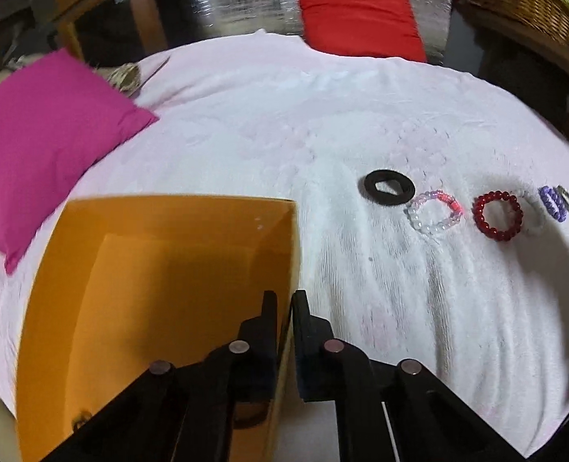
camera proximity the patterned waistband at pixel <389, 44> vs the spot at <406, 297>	Can't see any patterned waistband.
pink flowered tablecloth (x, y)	Pink flowered tablecloth not visible.
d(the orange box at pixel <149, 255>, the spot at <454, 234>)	25.4 centimeters.
